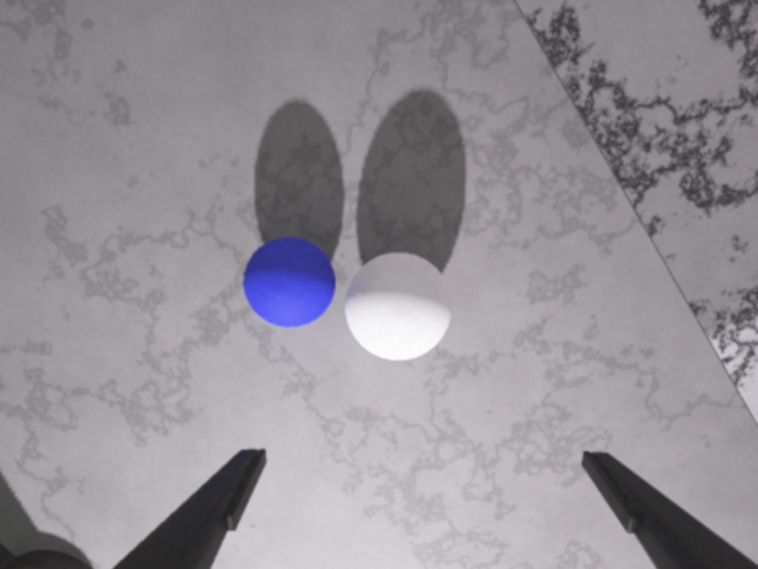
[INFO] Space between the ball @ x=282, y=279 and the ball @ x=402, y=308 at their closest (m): 0.008
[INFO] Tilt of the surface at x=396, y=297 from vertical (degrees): 67
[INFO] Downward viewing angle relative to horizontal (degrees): 79
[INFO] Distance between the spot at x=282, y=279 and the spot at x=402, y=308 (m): 0.070
